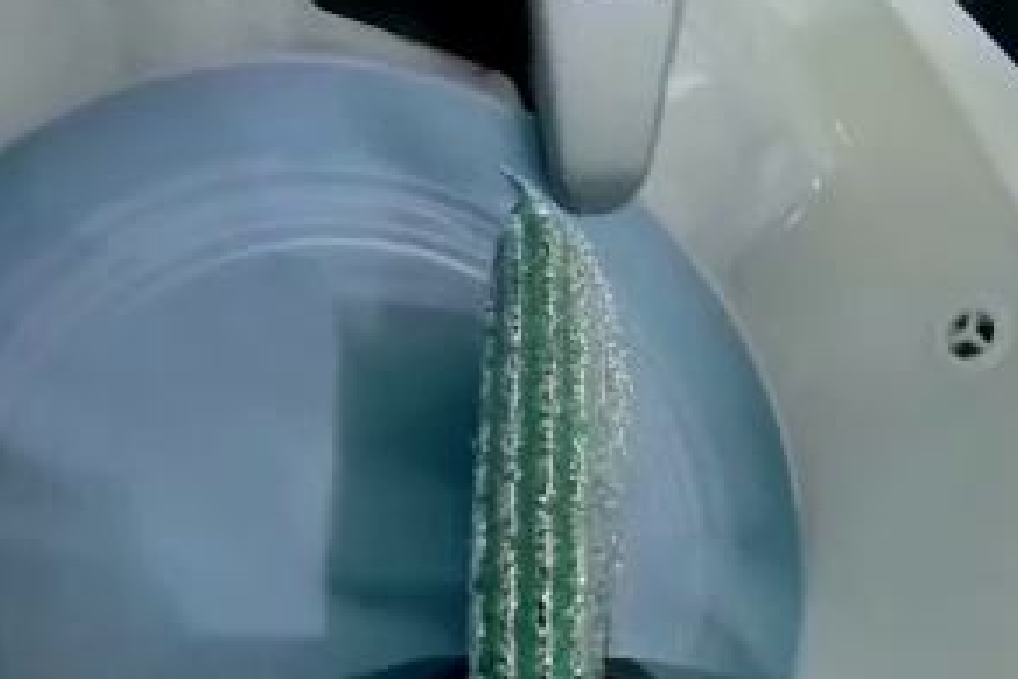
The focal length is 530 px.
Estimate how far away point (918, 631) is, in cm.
12.9
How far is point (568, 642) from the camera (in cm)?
8.1
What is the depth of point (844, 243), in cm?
19.5
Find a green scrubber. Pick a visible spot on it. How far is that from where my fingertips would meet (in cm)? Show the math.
Where the fingertips would meet: pixel (524, 658), depth: about 10.7 cm
Green scrubber: pixel (550, 379), depth: about 8.8 cm
Ahead = object depth - fingertip depth = 8.8 - 10.7 = -1.9 cm
Right of the fingertips: about 0.6 cm
Down from the fingertips: about -5.8 cm
Distance = sqrt(ahead^2 + right^2 + down^2) = sqrt((-1.9)^2 + 0.6^2 + (-5.8)^2) = 6.1 cm
